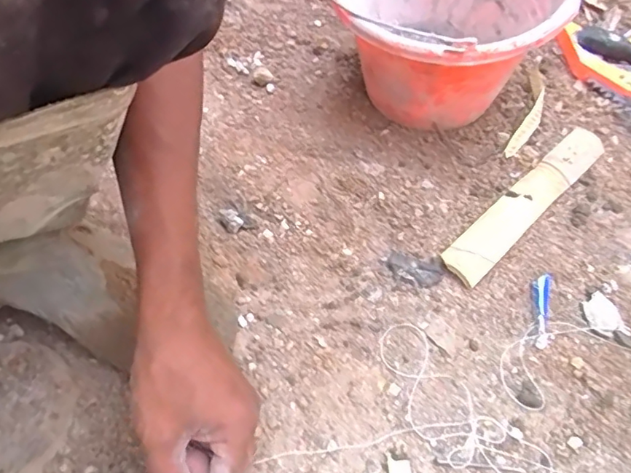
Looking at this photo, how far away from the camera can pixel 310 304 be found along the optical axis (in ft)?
1.60

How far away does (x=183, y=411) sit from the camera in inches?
11.93

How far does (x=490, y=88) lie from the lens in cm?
53.1

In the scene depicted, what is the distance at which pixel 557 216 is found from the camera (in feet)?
1.73

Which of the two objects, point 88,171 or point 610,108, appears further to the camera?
point 610,108

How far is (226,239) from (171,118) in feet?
0.67

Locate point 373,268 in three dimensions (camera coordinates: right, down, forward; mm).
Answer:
(57, 32, 508)

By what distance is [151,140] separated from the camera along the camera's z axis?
0.32 m

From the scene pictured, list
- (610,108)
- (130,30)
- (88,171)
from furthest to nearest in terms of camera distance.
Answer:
(610,108), (88,171), (130,30)

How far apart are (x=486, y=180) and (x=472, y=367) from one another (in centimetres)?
21.5

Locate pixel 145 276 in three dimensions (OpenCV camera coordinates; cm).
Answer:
(-10.3, 2.4, 30.9)

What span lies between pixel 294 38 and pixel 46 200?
18.69 inches

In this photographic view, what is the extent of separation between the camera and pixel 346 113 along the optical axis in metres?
0.61

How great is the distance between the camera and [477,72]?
0.49 meters

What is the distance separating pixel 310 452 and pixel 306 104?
398 millimetres

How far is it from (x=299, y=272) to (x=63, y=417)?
0.23m

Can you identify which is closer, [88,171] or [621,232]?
[88,171]

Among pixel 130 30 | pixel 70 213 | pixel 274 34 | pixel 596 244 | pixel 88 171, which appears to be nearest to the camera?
pixel 130 30

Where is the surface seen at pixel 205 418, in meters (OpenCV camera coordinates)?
(-0.065, 0.108, 0.304)

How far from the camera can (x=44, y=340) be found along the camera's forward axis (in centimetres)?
42.9

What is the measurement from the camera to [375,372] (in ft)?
1.44

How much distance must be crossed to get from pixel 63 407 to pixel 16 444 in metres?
0.04

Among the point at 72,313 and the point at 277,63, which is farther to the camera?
the point at 277,63
